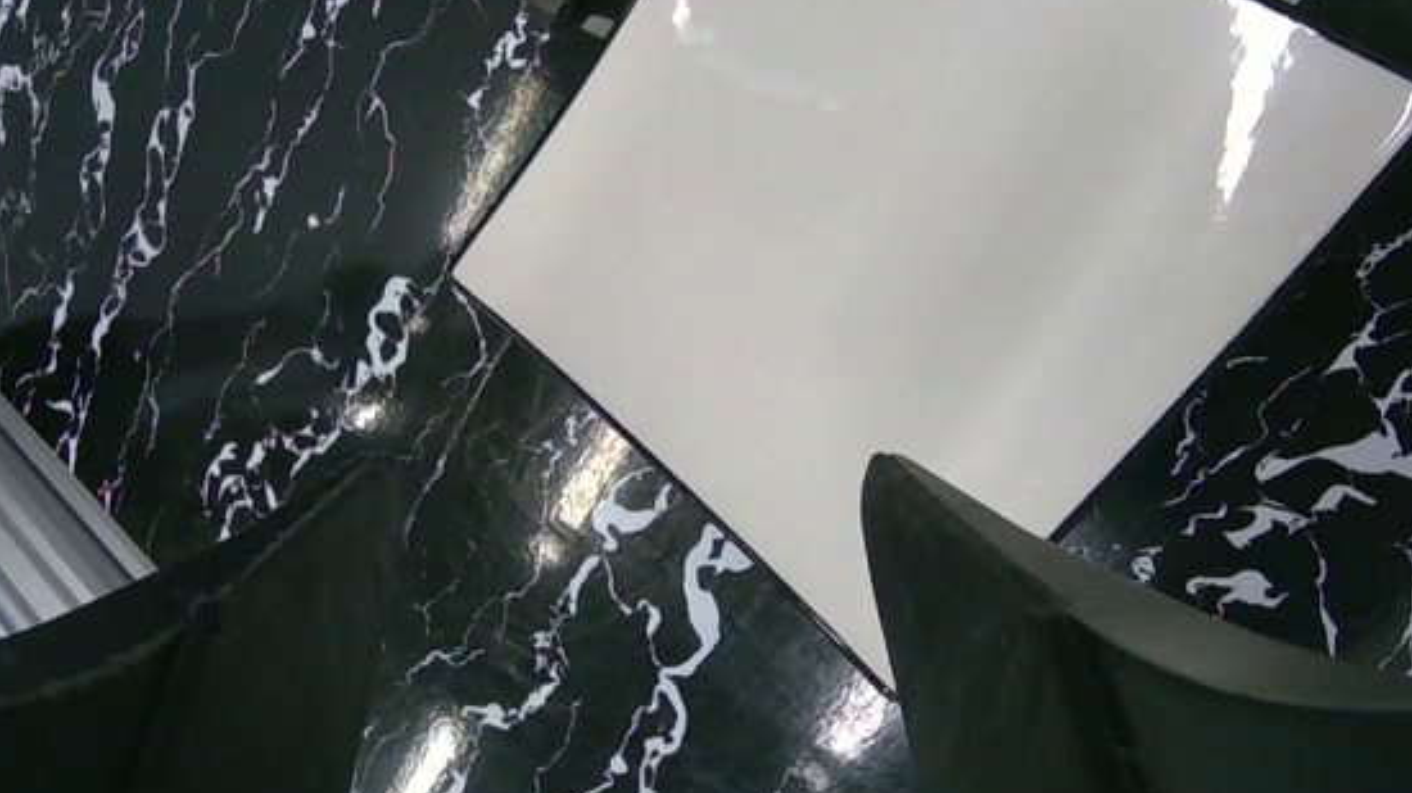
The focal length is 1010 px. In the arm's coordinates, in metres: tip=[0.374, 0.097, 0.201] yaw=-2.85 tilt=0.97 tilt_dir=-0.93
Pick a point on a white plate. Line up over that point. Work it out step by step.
White plate: at (925, 170)
Going straight down, the gripper lands at: (889, 418)
Error right in the picture ~ 0.011 m
Error up in the picture ~ 0.073 m
Picture right, in the arm's axes = (cos(yaw), sin(yaw)) = (cos(-2.85), sin(-2.85)) = (-0.958, -0.287)
Picture up, in the arm's axes = (-sin(yaw), cos(yaw)) = (0.287, -0.958)
Move = error right * picture right + error up * picture up = 0.011 * (-0.958, -0.287) + 0.073 * (0.287, -0.958) = (0.010, -0.073) m
New position = tip + move = (0.374, 0.097) + (0.010, -0.073) = (0.384, 0.024) m
Length of the move = sqrt(0.010**2 + (-0.073)**2) = 0.074 m
Lined up to begin with (within 0.02 m)? 0.074 >= 0.02, so no
